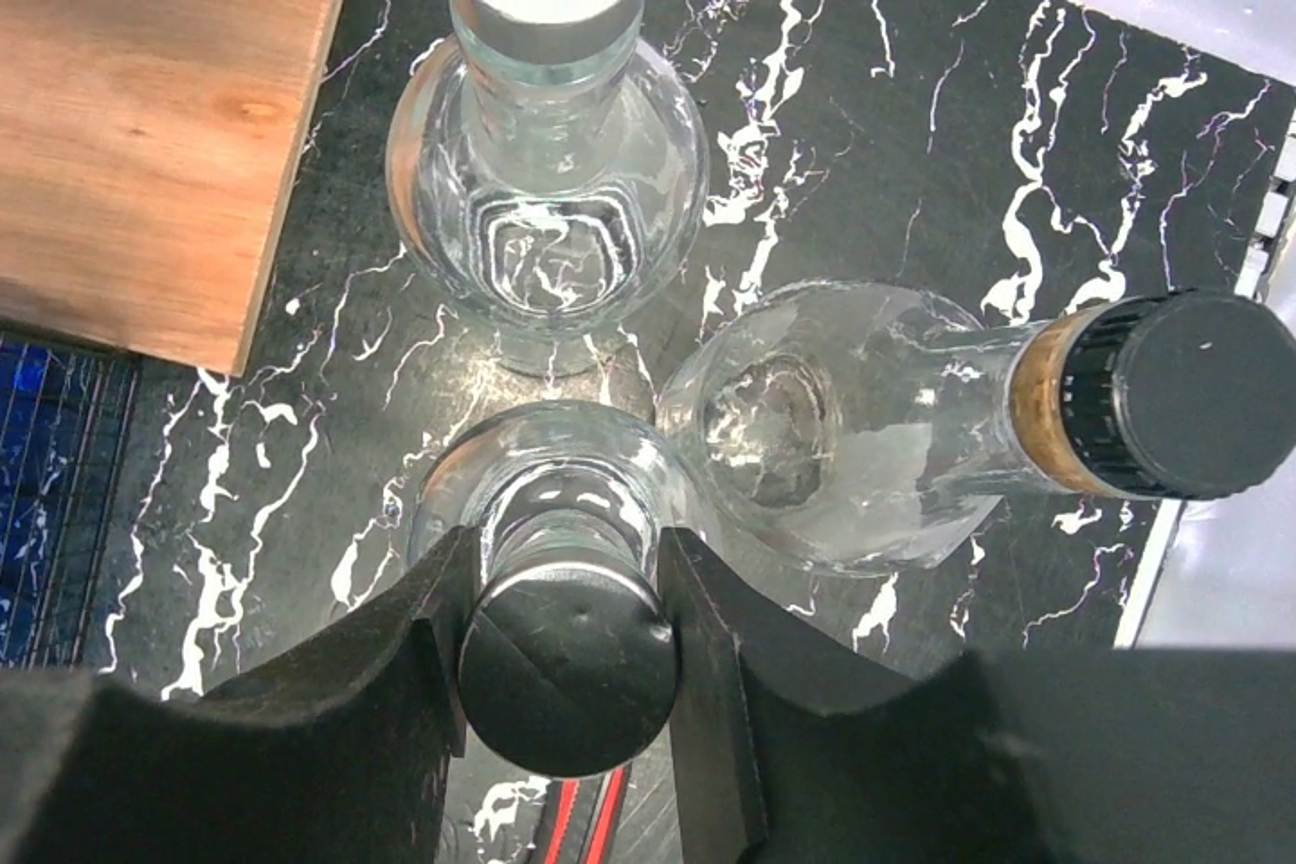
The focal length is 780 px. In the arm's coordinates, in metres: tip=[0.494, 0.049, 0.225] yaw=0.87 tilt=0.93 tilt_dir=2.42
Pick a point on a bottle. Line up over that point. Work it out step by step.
Bottle: pixel (859, 414)
Going straight down, the gripper lands at: (572, 539)
Offset right in the picture ≈ 0.062 m
Offset up in the picture ≈ 0.025 m
Picture right, in the arm's axes = (cos(yaw), sin(yaw)) = (cos(0.87), sin(0.87)) = (0.645, 0.764)
Picture up, in the arm's axes = (-sin(yaw), cos(yaw)) = (-0.764, 0.645)
Move = offset right · picture right + offset up · picture up = 0.062 · (0.645, 0.764) + 0.025 · (-0.764, 0.645) = (0.021, 0.063) m
Target = tip + move = (0.494, 0.049) + (0.021, 0.063) = (0.515, 0.112) m
Distance to move = √(0.021² + 0.063²) = 0.066 m
Lined up before the move (within 0.02 m)? 0.066 ≥ 0.02, so no
